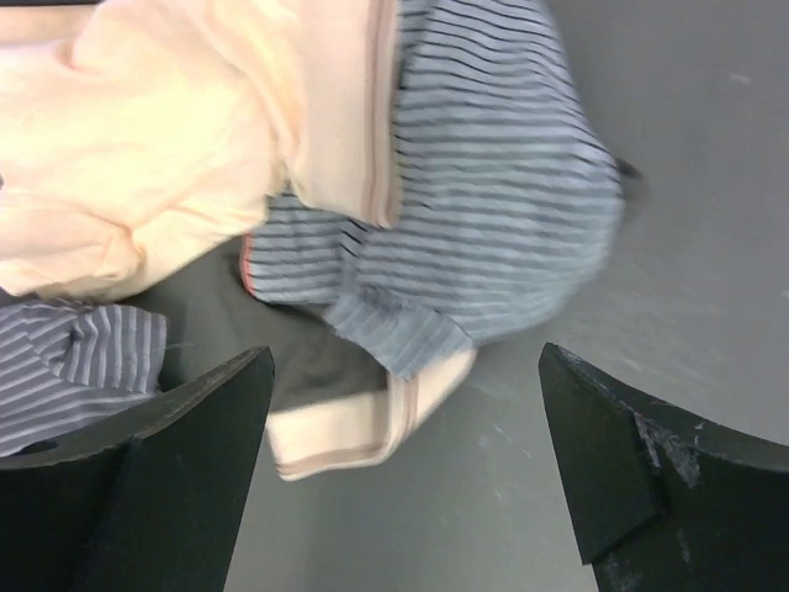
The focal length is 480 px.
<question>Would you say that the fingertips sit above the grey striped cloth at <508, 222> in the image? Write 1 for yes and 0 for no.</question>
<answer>0.</answer>
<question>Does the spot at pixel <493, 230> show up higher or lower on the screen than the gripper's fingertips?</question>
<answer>In the photo, the spot at pixel <493, 230> appears higher than the gripper's fingertips.</answer>
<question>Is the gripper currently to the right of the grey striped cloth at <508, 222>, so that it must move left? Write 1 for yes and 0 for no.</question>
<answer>0</answer>
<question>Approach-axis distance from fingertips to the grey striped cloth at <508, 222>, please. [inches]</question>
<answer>Close to 2.4 in.</answer>
